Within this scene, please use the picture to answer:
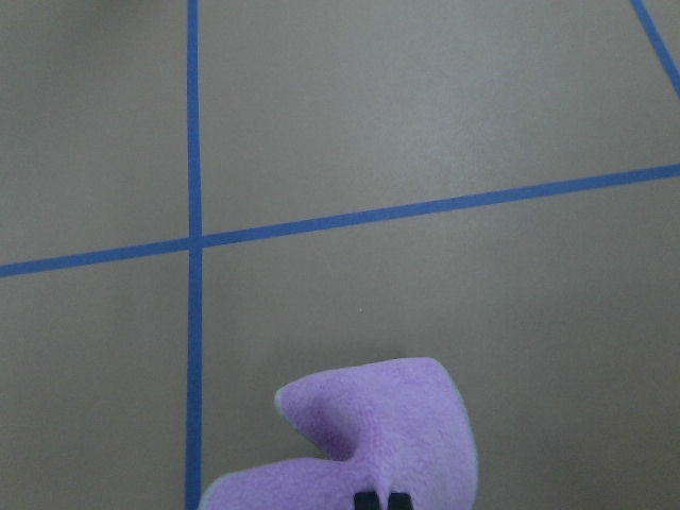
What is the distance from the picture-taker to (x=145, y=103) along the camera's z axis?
42.5cm

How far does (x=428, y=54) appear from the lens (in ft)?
1.383

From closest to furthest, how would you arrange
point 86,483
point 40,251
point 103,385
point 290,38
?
1. point 86,483
2. point 103,385
3. point 40,251
4. point 290,38

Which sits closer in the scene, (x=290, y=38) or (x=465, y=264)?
(x=465, y=264)

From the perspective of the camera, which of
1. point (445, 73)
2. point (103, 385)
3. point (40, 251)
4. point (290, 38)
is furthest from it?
point (290, 38)

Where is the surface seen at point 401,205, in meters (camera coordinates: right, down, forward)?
(0.045, -0.036, 0.367)

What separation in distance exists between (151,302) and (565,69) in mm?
375

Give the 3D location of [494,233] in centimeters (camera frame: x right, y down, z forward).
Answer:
(11.0, -1.4, 35.3)

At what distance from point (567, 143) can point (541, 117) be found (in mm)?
31

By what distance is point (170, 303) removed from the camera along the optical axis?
0.351 metres

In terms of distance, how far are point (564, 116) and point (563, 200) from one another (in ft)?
0.249

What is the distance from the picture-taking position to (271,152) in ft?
1.295

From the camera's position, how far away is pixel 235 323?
1.121 feet

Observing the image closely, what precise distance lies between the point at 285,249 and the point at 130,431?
0.520 ft

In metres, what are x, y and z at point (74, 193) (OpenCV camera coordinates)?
(-0.214, -0.048, 0.394)

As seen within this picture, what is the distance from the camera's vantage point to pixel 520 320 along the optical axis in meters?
0.327

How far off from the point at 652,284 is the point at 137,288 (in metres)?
0.359

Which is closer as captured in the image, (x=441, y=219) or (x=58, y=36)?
(x=441, y=219)

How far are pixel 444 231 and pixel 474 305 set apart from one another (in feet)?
0.192

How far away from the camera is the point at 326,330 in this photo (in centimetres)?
33.5

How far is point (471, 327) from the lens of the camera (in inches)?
12.91

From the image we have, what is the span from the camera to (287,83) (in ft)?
1.382

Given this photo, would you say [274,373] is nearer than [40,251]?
Yes
